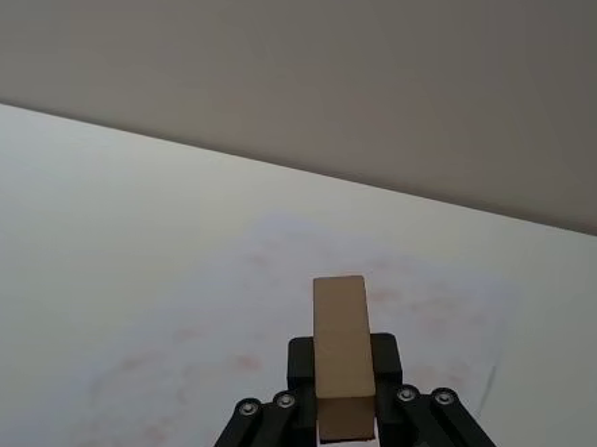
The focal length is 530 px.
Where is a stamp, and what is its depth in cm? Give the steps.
Pixel: (339, 343)
Opposite edges: (338, 277), (348, 440)
Size in the image = √((348 - 338)² + (440 - 277)²) = 163 px
Real size ≈ 5.2 cm
Depth = focal length × real size / size in the image = 530 × 5.2 / 163 = 16.9 cm
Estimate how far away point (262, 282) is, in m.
0.368
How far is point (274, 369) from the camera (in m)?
0.307
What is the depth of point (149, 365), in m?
0.307
